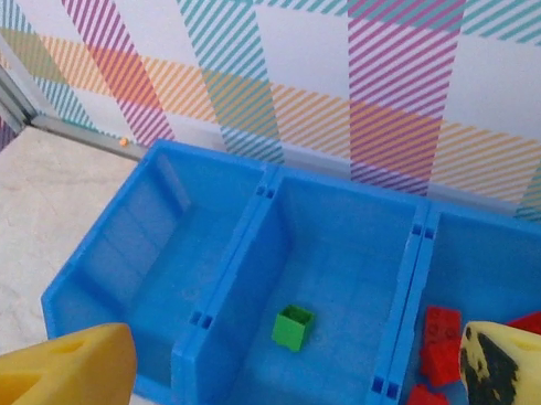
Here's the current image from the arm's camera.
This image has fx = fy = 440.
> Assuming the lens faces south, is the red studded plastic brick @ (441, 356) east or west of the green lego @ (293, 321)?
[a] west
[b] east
[a] west
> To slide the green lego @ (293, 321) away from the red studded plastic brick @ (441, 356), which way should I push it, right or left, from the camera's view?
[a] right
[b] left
[b] left
